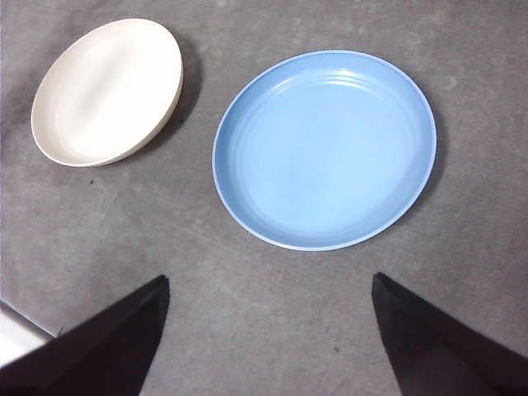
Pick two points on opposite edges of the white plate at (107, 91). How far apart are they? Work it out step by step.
True size ≈ 19.6 cm
Edge pixels: (46, 156), (170, 32)
Size in the image = √((170 - 46)² + (156 - 32)²) = 175 px
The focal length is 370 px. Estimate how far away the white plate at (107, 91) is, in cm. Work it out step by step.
Distance = focal length · true size / size in the image = 370 · 19.6 / 175 = 41.4 cm
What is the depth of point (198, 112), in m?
0.42
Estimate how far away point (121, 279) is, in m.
0.37
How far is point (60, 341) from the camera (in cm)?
8.1
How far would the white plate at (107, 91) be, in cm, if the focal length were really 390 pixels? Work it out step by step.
Distance = focal length · true size / size in the image = 390 · 19.6 / 175 = 43.7 cm
